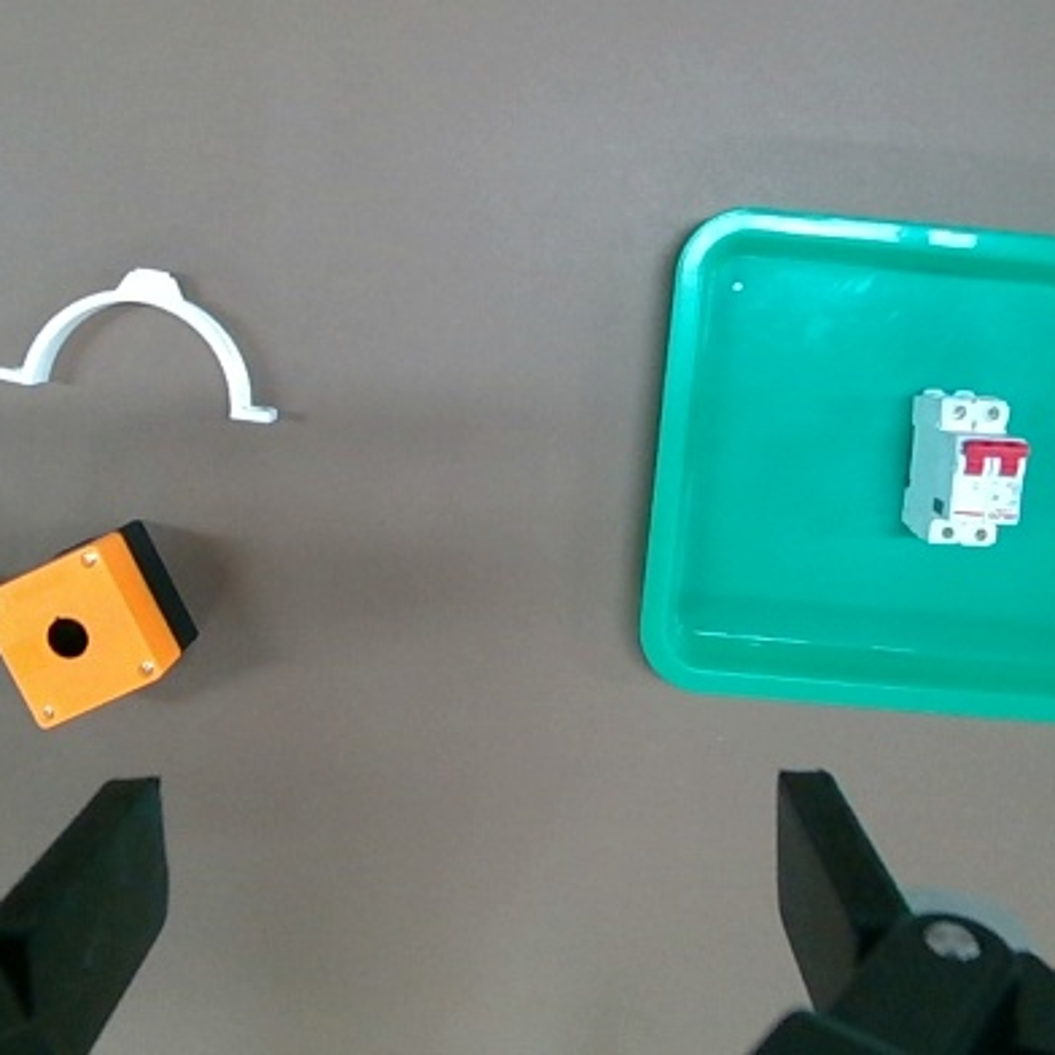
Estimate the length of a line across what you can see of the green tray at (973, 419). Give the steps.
Actual size ≈ 25.9 cm
Edge pixels: (947, 711), (991, 232)
Size in pixels = √((991 - 947)² + (711 - 232)²) = 481 px
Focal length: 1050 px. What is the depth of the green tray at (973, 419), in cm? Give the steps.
Distance from the camera = focal length × actual size / size in pixels = 1050 × 25.9 / 481 = 56.5 cm
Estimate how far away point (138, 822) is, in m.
0.139
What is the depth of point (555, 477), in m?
0.585
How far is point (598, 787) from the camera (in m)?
0.606
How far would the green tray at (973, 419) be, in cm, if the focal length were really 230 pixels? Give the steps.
Distance from the camera = focal length × actual size / size in pixels = 230 × 25.9 / 481 = 12.4 cm
